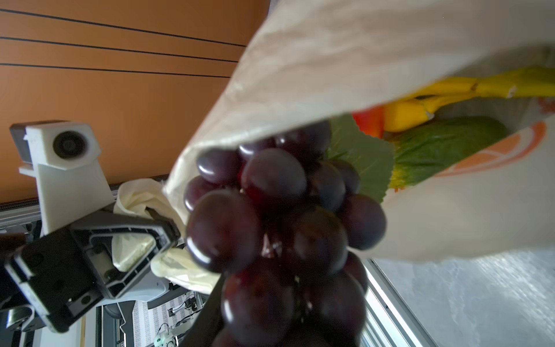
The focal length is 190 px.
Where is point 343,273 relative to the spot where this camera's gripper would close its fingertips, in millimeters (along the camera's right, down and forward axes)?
(27, -15, -25)

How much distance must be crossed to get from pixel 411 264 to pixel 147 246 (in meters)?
0.273

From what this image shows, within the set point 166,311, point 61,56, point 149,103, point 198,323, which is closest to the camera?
point 198,323

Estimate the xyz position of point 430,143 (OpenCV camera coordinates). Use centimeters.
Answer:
(13.1, -1.9, 16.0)

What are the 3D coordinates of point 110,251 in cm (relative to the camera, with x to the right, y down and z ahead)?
(-12.5, 6.1, 15.3)

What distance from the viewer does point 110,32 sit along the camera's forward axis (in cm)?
34.5

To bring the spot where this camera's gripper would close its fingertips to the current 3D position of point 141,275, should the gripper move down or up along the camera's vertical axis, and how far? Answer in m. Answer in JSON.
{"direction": "down", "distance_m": 0.027}

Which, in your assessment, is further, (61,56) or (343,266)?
(61,56)

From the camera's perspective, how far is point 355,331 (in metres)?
0.063

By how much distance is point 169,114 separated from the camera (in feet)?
1.619

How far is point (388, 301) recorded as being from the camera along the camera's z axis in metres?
0.261

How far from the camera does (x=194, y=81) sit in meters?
0.469

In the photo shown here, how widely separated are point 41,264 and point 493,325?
1.194ft

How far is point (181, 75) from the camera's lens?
1.464 feet

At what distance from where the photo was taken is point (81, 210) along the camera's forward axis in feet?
0.529

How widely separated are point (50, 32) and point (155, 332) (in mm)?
691

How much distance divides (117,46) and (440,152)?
1.668 feet

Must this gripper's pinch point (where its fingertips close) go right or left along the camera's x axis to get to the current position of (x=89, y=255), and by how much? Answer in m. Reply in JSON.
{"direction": "left", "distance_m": 0.136}

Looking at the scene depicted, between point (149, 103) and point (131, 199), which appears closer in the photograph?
point (131, 199)

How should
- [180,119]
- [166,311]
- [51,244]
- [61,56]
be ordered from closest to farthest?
1. [51,244]
2. [61,56]
3. [180,119]
4. [166,311]

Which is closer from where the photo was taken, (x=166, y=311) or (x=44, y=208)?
(x=44, y=208)

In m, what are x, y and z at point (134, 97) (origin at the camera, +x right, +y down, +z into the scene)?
(-0.301, -0.147, 0.431)

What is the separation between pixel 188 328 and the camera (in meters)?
0.065

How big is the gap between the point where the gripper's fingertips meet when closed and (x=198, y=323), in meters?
0.039

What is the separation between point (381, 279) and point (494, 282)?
0.114 metres

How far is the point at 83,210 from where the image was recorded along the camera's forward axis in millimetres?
163

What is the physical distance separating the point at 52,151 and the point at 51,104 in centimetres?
36.8
